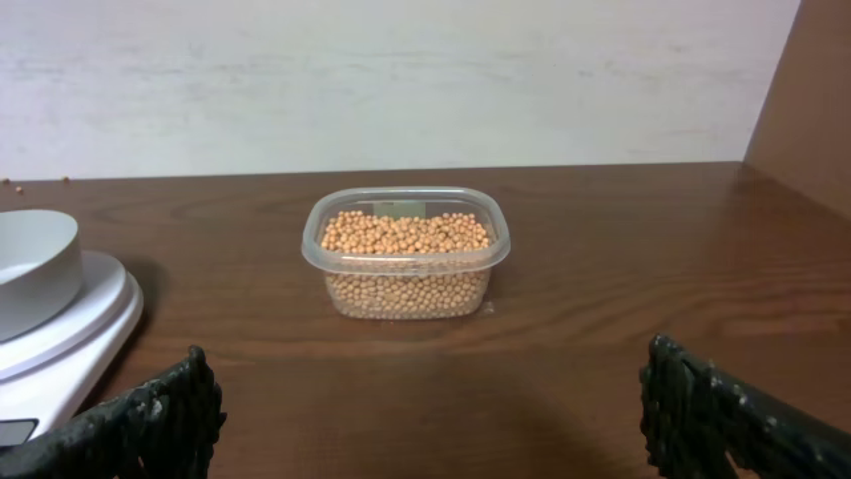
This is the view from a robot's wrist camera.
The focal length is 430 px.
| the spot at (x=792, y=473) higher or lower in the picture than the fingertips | Lower |
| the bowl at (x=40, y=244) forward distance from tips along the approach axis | 22 centimeters |
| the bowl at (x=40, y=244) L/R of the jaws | Left |
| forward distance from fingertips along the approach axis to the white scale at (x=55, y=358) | 15 centimeters |
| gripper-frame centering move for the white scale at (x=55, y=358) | Left by 25 centimeters / down by 12 centimeters |
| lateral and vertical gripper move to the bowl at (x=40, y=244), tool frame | Left by 30 centimeters / down by 7 centimeters |
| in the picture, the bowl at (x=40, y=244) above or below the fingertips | Above |
